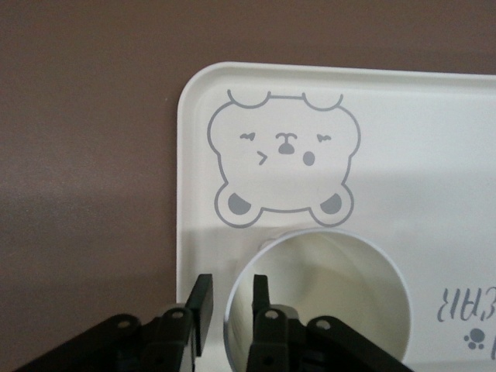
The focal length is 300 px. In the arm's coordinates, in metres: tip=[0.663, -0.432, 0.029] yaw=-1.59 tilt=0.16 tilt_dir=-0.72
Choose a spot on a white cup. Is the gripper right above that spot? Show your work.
White cup: at (324, 271)
Where the gripper would land: (231, 302)
Offset right in the image ~ 0.061 m
Offset up in the image ~ 0.009 m
Image right, in the arm's axes = (cos(yaw), sin(yaw)) = (cos(-1.59), sin(-1.59)) = (-0.019, -1.000)
Image up, in the arm's axes = (-sin(yaw), cos(yaw)) = (1.000, -0.019)
Move = offset right * image right + offset up * image up = 0.061 * (-0.019, -1.000) + 0.009 * (1.000, -0.019) = (0.008, -0.061) m
Goal = tip + move = (0.663, -0.432) + (0.008, -0.061) = (0.671, -0.493) m
Distance to move = sqrt(0.008**2 + (-0.061)**2) = 0.062 m
Lined up (within 0.02 m)? 0.062 >= 0.02, so no
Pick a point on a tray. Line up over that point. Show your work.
Tray: at (398, 173)
Where the gripper would land: (231, 302)
Offset right in the image ~ 0.119 m
Offset up in the image ~ 0.072 m
Image right, in the arm's axes = (cos(yaw), sin(yaw)) = (cos(-1.59), sin(-1.59)) = (-0.019, -1.000)
Image up, in the arm's axes = (-sin(yaw), cos(yaw)) = (1.000, -0.019)
Move = offset right * image right + offset up * image up = 0.119 * (-0.019, -1.000) + 0.072 * (1.000, -0.019) = (0.070, -0.120) m
Goal = tip + move = (0.663, -0.432) + (0.070, -0.120) = (0.733, -0.552) m
Distance to move = sqrt(0.070**2 + (-0.120)**2) = 0.139 m
Lined up to begin with (within 0.02 m)? 0.139 >= 0.02, so no
